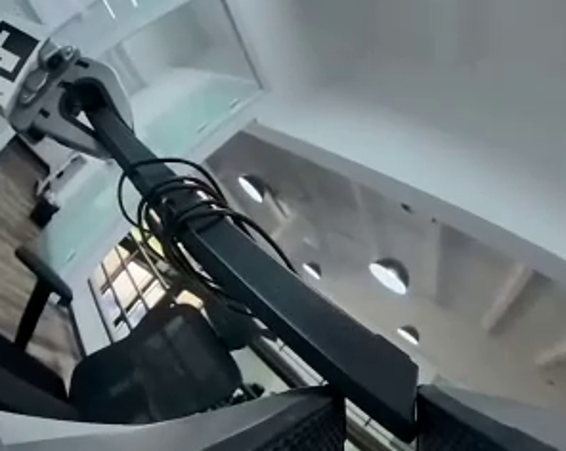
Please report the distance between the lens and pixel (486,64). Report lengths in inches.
70.5 in
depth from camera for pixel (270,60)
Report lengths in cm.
230.0 cm
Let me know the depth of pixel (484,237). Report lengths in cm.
118.8 cm
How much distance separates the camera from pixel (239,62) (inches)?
91.2 in
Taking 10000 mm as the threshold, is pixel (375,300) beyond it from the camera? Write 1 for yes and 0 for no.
0
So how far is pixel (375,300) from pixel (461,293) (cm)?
221.2 cm
